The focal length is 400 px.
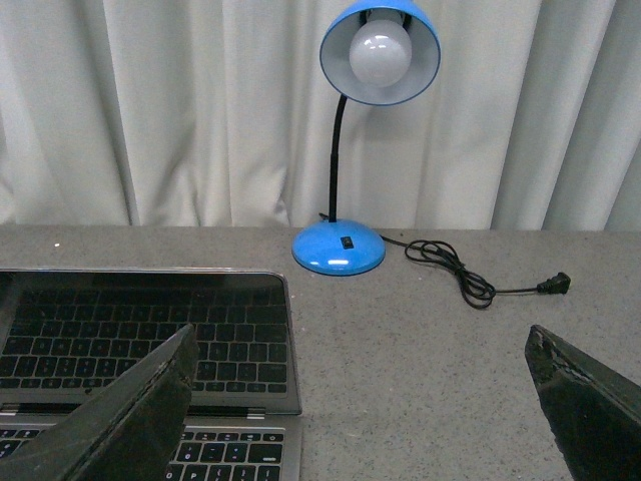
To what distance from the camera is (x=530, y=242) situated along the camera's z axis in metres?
0.646

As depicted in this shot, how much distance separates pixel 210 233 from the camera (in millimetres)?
653

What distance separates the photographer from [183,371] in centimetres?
8.9

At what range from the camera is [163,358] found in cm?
8.1

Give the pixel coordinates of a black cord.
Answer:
(472, 280)

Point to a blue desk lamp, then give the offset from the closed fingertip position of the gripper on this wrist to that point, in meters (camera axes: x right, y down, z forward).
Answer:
[346, 247], offset (0.027, -0.020, 0.469)

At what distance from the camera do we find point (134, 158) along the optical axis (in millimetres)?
606

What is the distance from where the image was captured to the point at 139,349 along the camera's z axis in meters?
0.277

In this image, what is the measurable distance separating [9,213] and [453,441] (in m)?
0.766

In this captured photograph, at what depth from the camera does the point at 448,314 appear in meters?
0.489

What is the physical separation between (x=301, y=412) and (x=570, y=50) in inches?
22.92

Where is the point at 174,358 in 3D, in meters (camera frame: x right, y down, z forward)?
(-0.031, 0.024, 0.084)

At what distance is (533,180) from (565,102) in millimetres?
126

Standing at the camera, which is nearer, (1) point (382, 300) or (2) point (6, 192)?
(1) point (382, 300)

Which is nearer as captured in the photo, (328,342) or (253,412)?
(253,412)

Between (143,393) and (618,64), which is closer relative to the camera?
(143,393)

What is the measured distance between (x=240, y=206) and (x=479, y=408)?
1.477ft

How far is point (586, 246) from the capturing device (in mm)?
638

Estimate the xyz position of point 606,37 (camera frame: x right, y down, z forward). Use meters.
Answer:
(0.397, -0.289, 0.551)
